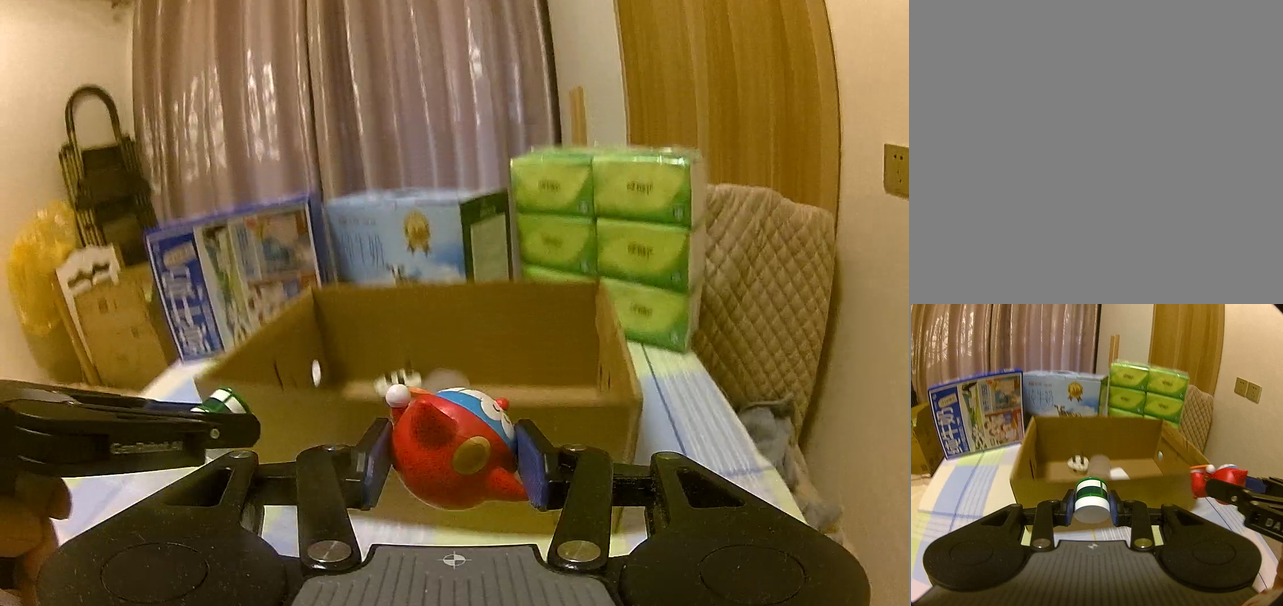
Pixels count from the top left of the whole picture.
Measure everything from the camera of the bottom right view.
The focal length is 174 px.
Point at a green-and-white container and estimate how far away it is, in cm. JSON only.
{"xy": [1092, 501], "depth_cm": 12.3}
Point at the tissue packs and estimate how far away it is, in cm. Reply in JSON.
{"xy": [1150, 395], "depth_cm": 52.5}
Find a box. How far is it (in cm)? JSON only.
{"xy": [1143, 490], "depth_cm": 24.0}
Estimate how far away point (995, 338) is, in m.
0.935
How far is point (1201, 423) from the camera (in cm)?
77.5
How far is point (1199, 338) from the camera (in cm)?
59.4
